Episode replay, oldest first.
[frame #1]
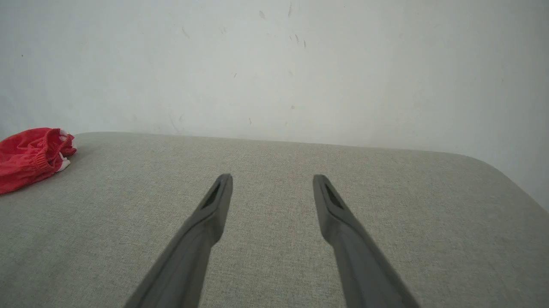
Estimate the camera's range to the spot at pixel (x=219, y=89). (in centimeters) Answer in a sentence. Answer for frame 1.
Along the camera's viewing axis, the spot at pixel (x=219, y=89) is 58.7 cm out.
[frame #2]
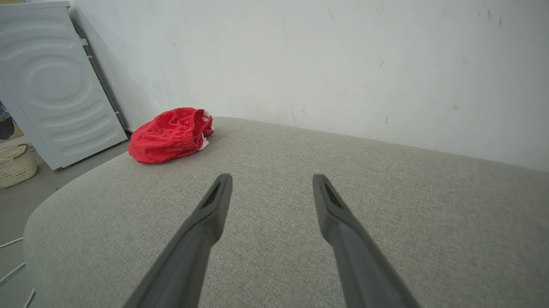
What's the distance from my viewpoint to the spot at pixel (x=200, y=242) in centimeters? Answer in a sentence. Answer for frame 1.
The z-distance from the camera to the spot at pixel (x=200, y=242) is 7.2 cm.
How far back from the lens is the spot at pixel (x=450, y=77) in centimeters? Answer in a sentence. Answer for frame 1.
The camera is separated from the spot at pixel (x=450, y=77) by 45.5 cm.
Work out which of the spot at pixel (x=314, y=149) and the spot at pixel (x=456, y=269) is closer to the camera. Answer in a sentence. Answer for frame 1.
Of the spot at pixel (x=314, y=149) and the spot at pixel (x=456, y=269), nearest the camera position is the spot at pixel (x=456, y=269).
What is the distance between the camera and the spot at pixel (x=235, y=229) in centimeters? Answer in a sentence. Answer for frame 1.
The camera sees the spot at pixel (x=235, y=229) at a depth of 25.9 cm.
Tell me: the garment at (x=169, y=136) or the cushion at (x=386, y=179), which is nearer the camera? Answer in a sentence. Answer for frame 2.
Of the cushion at (x=386, y=179) and the garment at (x=169, y=136), the one nearer the lens is the cushion.
